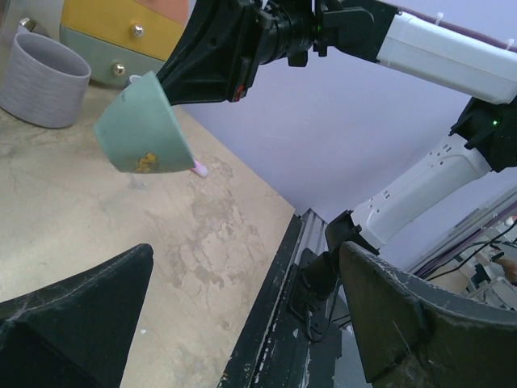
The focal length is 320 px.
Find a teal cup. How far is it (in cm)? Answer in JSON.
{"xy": [140, 137], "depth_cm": 23.6}
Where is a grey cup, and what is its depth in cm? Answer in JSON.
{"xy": [44, 86], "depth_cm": 39.2}
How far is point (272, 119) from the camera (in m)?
0.780
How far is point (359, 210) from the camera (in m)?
0.498
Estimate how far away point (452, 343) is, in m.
0.062
